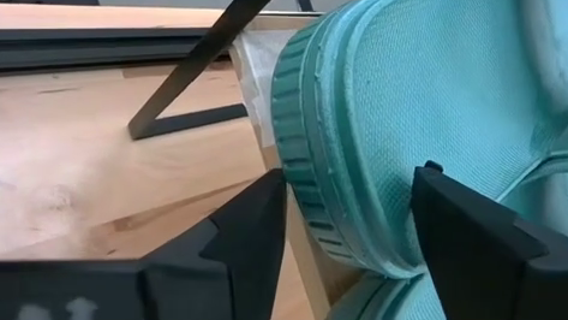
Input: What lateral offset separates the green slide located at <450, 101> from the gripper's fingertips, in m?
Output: right 0.040
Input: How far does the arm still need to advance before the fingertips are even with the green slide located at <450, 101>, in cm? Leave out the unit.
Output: 3.6
